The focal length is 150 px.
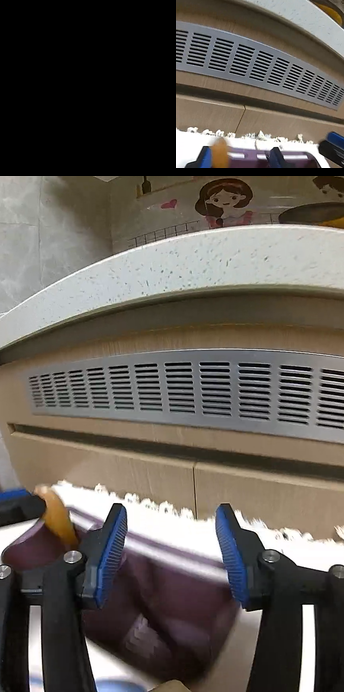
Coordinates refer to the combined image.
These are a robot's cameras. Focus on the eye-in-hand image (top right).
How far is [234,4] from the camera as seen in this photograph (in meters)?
0.203

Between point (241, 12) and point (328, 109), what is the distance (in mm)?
337

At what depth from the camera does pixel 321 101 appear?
360 mm

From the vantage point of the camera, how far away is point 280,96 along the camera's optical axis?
0.308 metres

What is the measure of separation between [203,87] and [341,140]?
0.241 m

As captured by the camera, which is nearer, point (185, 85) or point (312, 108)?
point (185, 85)

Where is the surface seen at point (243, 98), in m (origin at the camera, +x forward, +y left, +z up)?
(0.296, 0.034, -0.030)

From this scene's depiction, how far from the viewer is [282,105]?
33.5 cm

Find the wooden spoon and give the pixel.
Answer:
[221,165]

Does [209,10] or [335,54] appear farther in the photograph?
[335,54]

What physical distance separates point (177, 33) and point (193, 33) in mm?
26

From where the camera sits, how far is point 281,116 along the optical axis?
1.115 ft

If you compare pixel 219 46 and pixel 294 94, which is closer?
pixel 219 46

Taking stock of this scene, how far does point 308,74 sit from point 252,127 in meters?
0.174

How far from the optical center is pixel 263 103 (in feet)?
1.036

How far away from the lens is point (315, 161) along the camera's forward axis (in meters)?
0.210

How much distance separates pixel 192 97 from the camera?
25.3cm

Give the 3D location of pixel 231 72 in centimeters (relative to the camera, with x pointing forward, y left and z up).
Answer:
(25.1, 4.9, 2.0)
